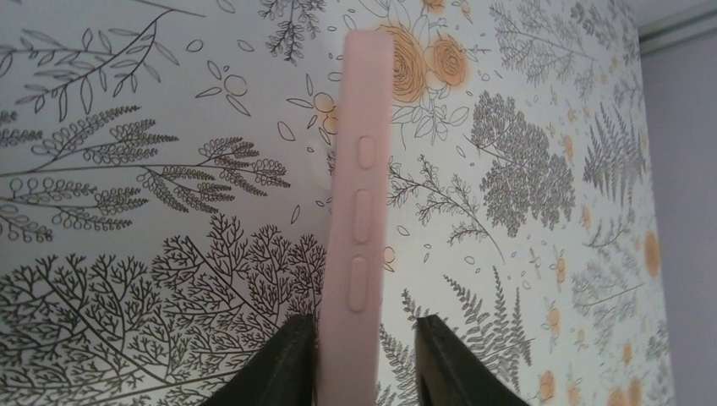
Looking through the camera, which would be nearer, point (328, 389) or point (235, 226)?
point (328, 389)

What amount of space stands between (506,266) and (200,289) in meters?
0.174

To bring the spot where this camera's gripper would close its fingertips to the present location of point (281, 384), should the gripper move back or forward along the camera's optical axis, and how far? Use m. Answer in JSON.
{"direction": "back", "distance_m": 0.031}

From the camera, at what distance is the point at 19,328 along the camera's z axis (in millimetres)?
92

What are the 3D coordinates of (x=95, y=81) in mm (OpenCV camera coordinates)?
(-77, -35, 106)

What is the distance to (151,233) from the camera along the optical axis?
0.365ft

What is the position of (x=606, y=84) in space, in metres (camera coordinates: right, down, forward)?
(0.234, -0.112, 0.343)

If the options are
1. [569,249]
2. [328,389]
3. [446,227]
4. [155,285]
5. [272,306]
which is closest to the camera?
[328,389]

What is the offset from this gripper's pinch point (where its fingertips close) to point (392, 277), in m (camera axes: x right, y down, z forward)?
(0.013, 0.000, 0.072)

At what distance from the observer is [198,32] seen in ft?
0.409

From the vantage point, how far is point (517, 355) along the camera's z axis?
8.63 inches

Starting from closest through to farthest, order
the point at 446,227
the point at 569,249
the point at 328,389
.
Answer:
the point at 328,389 → the point at 446,227 → the point at 569,249

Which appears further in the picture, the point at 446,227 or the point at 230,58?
the point at 446,227

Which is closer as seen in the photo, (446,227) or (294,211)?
(294,211)

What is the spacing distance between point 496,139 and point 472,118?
0.082 ft

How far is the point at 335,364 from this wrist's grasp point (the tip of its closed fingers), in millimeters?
16

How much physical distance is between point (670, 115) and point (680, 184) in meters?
0.083

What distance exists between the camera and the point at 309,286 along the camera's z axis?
0.141 m

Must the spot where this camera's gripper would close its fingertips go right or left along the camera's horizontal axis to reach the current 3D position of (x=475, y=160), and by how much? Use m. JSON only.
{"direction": "right", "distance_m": 0.065}

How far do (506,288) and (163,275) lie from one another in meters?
0.185

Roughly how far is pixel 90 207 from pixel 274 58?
0.081 metres

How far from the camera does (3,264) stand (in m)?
0.091

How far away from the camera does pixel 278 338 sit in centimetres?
7.6

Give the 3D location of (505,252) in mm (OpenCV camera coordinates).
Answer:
(88, 30, 221)

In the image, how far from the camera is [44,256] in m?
0.096

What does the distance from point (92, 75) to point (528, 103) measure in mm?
246

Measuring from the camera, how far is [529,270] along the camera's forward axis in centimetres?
23.5
